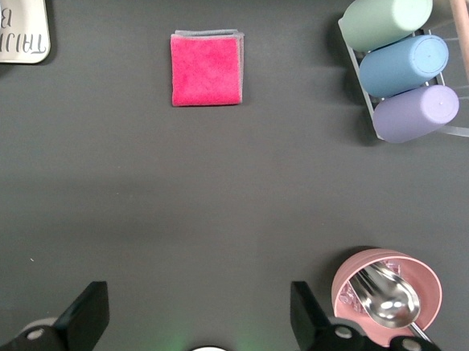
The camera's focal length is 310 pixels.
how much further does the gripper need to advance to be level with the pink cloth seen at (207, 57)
379 mm from the fingertips.
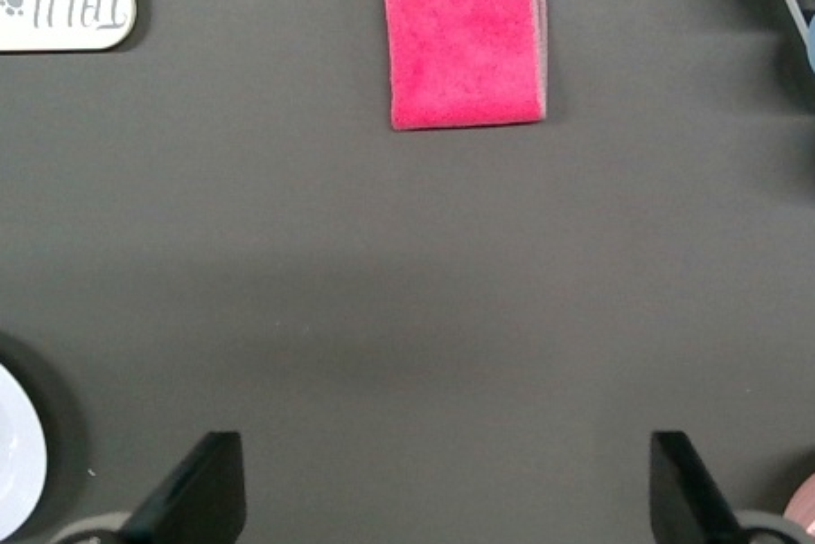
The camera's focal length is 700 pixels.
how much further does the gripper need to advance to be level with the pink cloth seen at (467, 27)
382 mm from the fingertips.
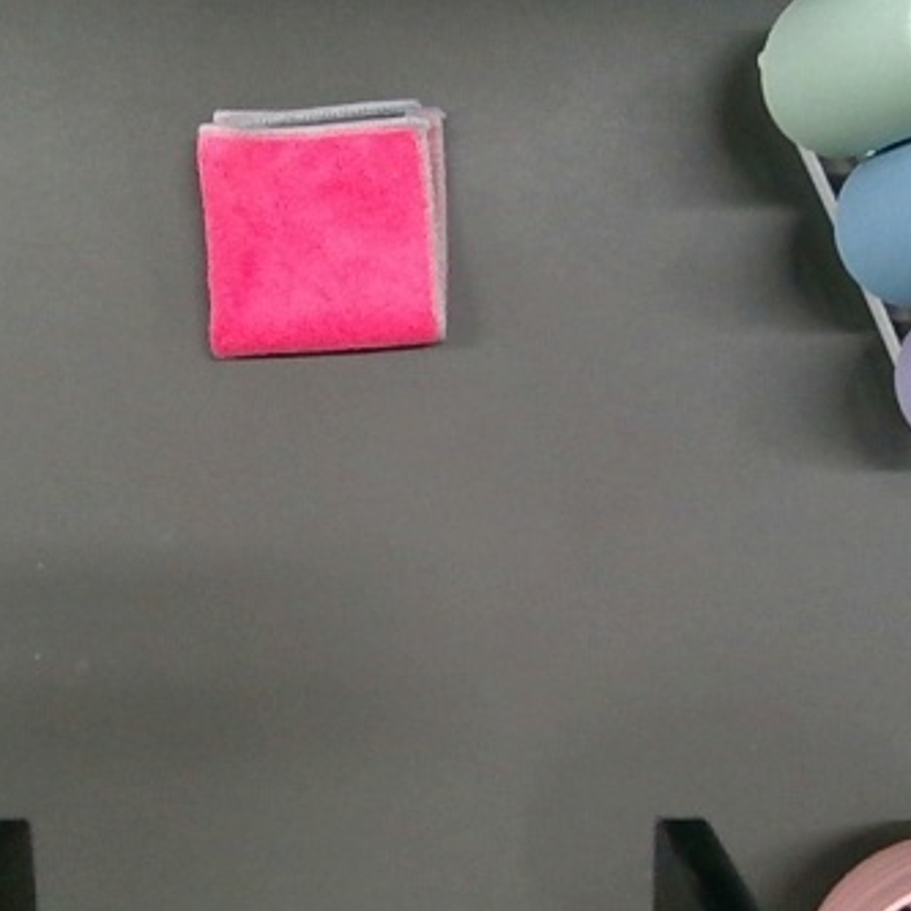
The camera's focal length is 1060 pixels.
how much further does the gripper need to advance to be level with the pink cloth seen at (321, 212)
382 mm from the fingertips.
